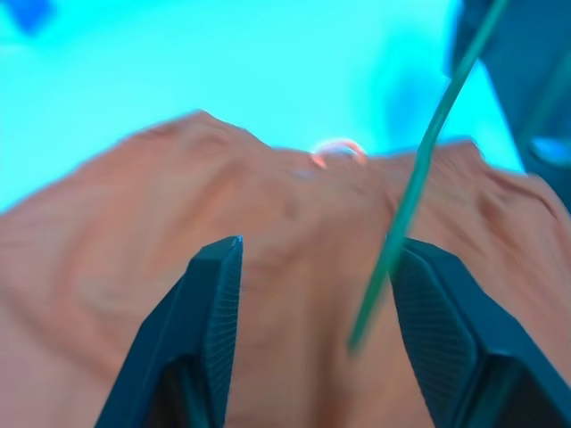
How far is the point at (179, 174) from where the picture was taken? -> The point at (179, 174) sits about 10.8 inches away.
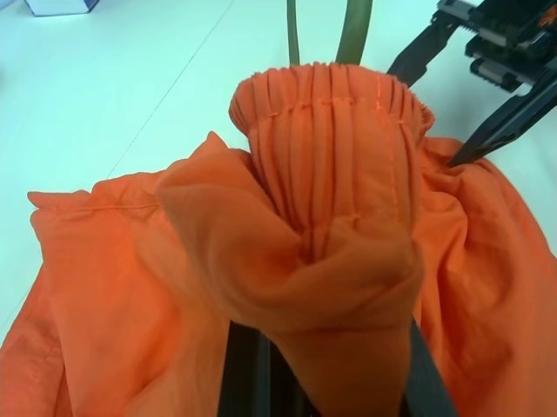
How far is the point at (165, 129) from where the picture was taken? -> The point at (165, 129) sits about 13.6 inches away.
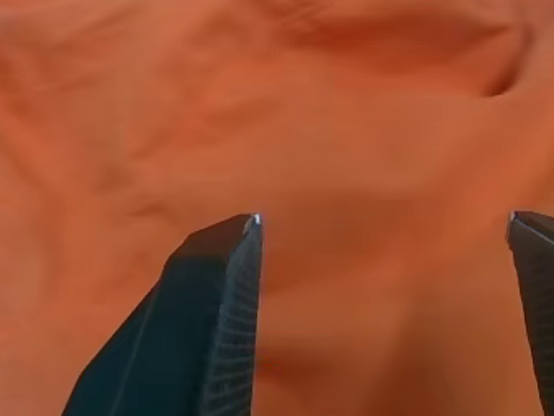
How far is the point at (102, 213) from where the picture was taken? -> The point at (102, 213) sits about 7.2 inches away.
